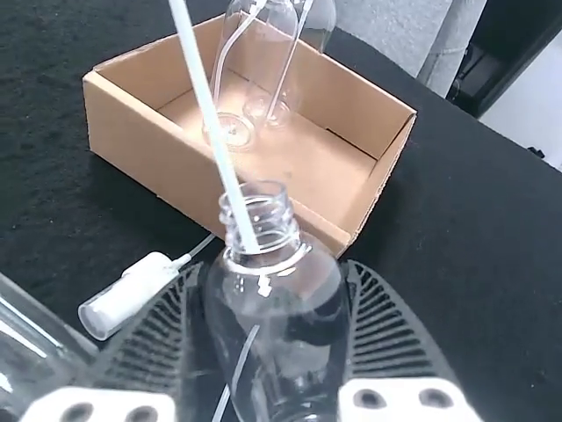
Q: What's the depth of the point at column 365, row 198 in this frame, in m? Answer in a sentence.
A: I'd say 0.242 m.
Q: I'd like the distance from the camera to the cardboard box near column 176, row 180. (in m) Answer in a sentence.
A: I'd estimate 0.210 m.
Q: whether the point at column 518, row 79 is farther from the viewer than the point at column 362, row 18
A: yes
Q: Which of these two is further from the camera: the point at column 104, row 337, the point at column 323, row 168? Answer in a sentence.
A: The point at column 323, row 168 is the farther one.
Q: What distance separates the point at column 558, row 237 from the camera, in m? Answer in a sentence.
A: It's 0.332 m away.
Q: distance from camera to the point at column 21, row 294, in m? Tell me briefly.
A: Maybe 0.177 m.
